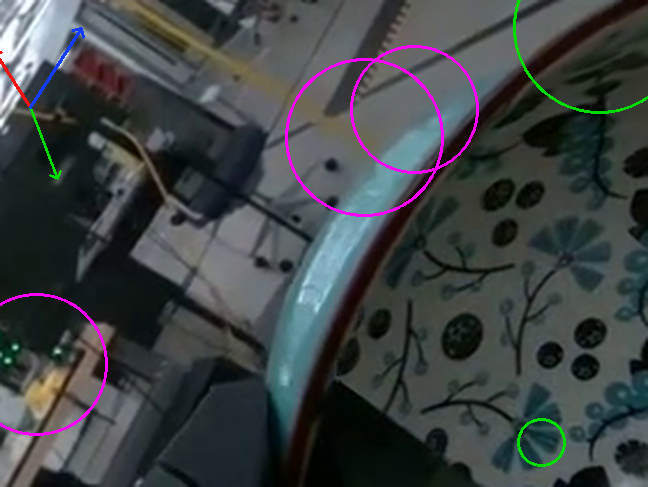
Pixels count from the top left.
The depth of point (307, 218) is 4.04 meters.
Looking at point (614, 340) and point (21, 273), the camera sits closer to point (614, 340).
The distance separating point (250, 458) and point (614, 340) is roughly 0.11 meters.
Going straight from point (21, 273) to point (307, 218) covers 1.67 meters.
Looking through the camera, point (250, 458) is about 0.08 meters away.
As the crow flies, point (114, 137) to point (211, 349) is 1.01 meters.
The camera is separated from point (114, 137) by 2.82 meters.
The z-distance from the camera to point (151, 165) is 2.87 meters.
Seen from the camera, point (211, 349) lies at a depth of 3.22 meters.
